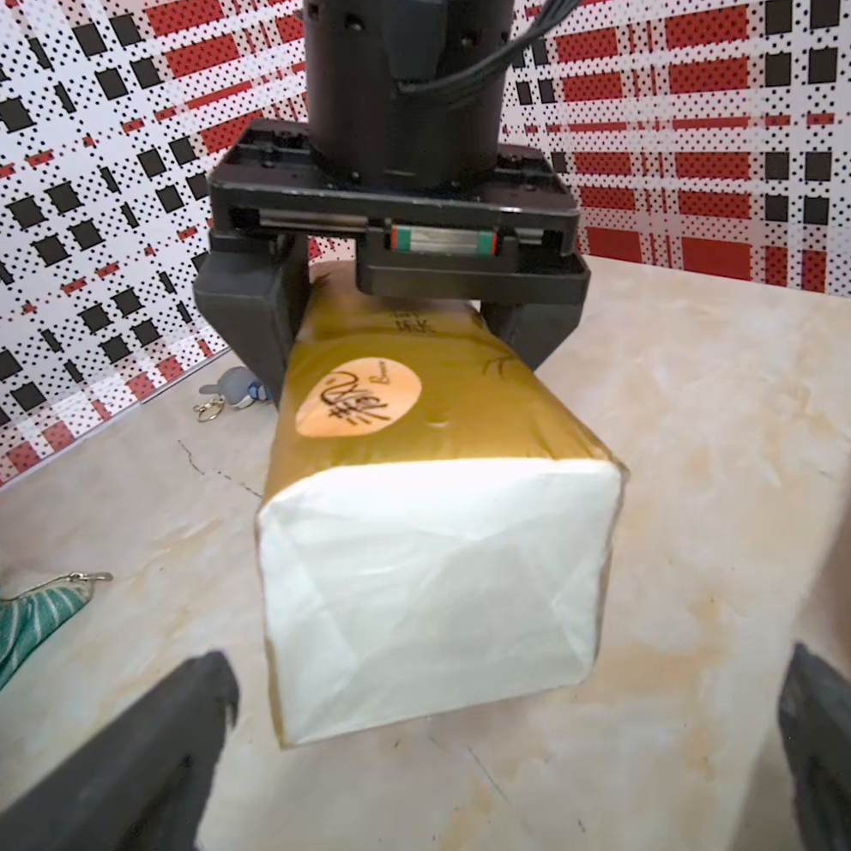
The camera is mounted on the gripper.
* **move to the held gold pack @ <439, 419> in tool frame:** left by 1.3 cm; up by 1.8 cm; forward by 4.8 cm
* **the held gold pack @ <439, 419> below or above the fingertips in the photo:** above
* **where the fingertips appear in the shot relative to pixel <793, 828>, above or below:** above
